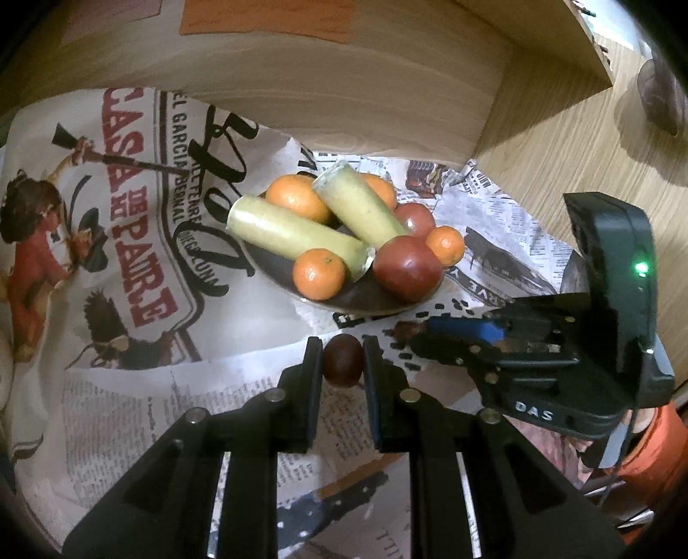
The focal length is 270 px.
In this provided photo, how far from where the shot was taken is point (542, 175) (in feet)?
1.06

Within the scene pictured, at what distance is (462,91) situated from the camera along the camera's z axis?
0.34 metres

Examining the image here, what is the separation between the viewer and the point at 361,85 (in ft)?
0.97

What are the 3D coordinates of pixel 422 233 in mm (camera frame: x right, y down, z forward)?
(72, -40, 233)

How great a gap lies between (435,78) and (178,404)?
49.4 cm

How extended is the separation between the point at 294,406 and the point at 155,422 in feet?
0.34

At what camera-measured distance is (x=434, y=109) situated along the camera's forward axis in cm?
35.5

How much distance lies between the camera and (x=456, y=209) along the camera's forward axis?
0.40m

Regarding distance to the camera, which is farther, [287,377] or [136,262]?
[136,262]

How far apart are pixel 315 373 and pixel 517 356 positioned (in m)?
0.11

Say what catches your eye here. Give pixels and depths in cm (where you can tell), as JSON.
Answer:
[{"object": "big glossy red fruit", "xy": [406, 269], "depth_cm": 17.3}, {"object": "small dark reddish-brown round fruit", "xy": [343, 360], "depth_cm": 11.0}, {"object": "small orange", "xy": [319, 273], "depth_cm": 16.3}, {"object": "dark shallow plate", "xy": [344, 297]}]

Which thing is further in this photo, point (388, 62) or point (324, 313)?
point (388, 62)

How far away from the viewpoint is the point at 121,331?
134 mm

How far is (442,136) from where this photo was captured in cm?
40.1

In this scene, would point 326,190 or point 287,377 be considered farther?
point 326,190

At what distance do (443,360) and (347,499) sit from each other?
101mm

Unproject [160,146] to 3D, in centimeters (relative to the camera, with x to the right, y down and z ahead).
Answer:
(-15.3, -10.9, 16.0)

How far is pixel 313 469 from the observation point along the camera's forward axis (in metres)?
0.11
